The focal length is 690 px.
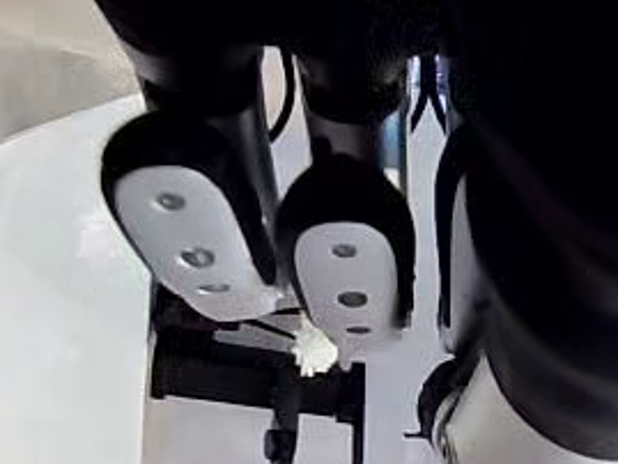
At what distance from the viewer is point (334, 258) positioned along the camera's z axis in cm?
10.8

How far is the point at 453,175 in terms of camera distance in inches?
2.90

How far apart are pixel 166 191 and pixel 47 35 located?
13.2 cm

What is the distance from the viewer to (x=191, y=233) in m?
0.11

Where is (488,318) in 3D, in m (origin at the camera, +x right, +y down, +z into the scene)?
(0.020, 0.009, 0.076)

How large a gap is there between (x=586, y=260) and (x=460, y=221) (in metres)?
0.02

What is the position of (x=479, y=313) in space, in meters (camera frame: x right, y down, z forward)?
(0.019, 0.009, 0.079)

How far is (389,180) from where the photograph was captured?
0.351ft

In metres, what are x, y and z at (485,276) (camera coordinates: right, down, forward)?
(0.018, 0.004, 0.070)

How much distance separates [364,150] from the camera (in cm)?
10.7

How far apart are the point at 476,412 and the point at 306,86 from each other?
0.05 m

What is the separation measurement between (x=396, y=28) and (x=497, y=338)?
0.04 metres

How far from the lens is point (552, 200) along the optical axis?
0.06 m

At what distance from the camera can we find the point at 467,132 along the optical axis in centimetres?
6.6

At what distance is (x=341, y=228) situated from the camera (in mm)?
102

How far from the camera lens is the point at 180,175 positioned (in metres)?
0.10
